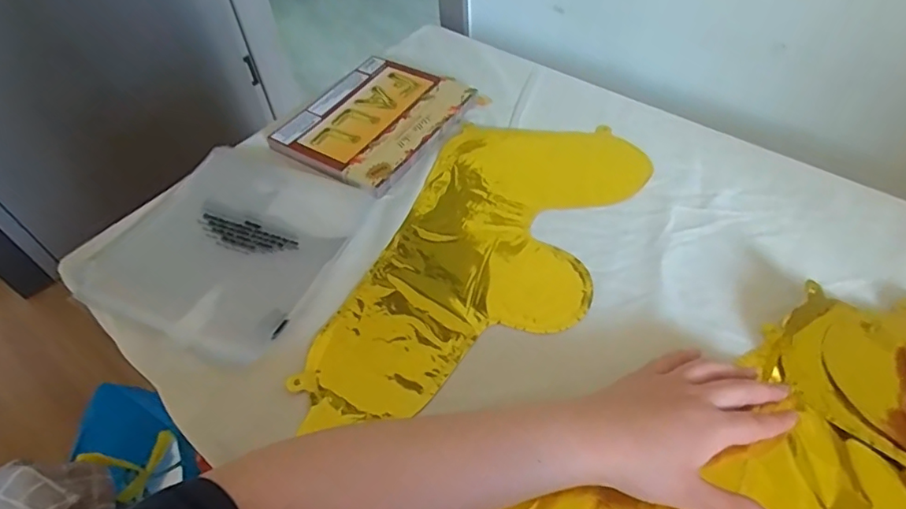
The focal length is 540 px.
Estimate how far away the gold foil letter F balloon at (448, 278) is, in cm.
51.3
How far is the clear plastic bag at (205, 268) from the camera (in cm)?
52.9
